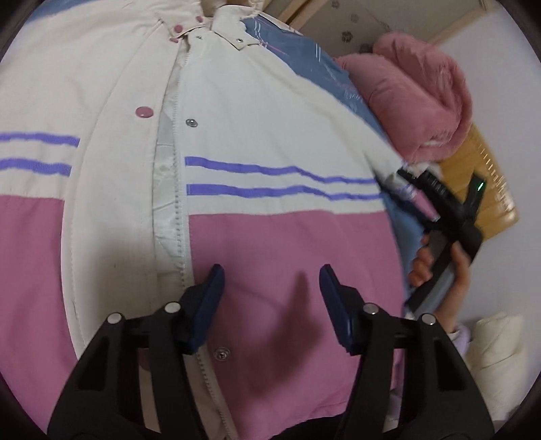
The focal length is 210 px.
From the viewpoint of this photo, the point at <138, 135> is 113 mm away.
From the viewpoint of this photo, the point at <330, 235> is 173 mm away.
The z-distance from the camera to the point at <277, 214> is 152 mm.
